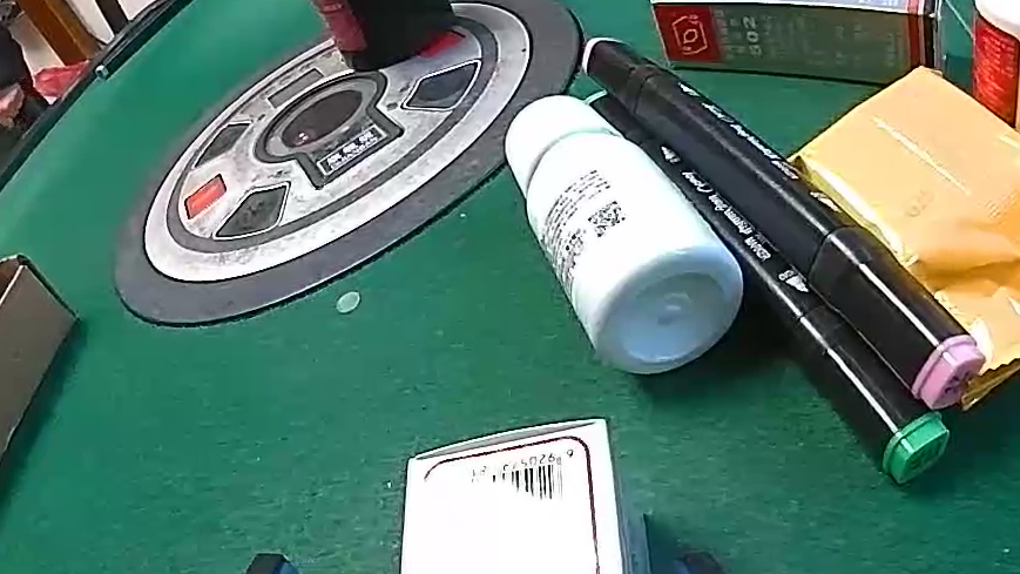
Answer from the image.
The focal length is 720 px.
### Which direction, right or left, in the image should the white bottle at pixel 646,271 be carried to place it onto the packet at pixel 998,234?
right

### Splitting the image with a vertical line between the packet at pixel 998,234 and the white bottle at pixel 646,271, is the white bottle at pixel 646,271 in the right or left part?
left

